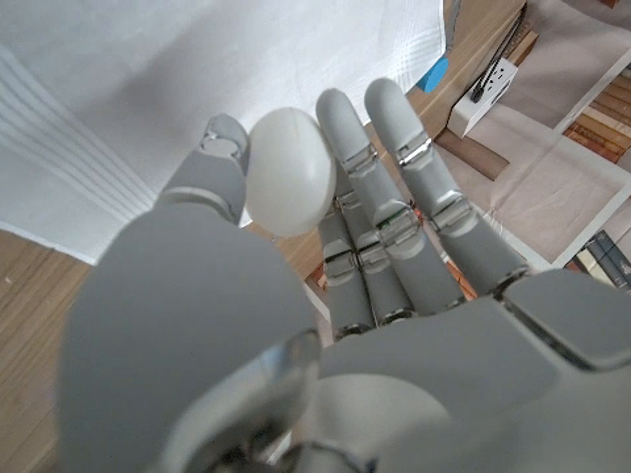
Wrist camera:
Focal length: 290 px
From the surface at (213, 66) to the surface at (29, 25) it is 8.3cm.
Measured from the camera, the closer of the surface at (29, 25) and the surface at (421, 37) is the surface at (29, 25).
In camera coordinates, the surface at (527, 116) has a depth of 59.4cm.
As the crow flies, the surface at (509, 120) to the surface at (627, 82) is 20.5cm.
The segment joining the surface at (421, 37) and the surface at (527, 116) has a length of 44.1cm.
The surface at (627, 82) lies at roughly 52.7cm from the camera.
